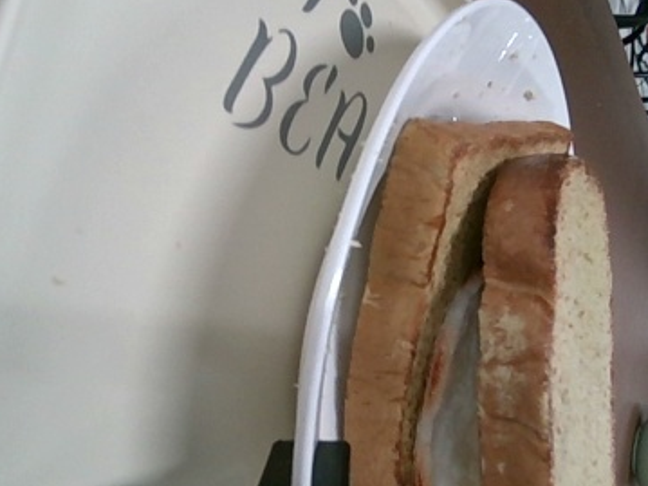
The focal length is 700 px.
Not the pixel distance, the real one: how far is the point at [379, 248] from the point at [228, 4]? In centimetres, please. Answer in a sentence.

The distance separating the point at [379, 248] and the point at [228, 4] is roughly 6.9 cm.

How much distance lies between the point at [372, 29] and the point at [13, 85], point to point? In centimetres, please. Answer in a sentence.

The point at [13, 85] lies at a distance from the point at [372, 29] of about 12.2 cm.

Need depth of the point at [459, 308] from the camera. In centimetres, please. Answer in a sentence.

The picture puts the point at [459, 308] at a depth of 18.7 cm.

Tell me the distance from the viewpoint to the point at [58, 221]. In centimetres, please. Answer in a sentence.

Looking through the camera, the point at [58, 221] is about 12.9 cm away.

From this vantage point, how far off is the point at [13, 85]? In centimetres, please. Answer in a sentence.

The scene depth at the point at [13, 85] is 11.9 cm.

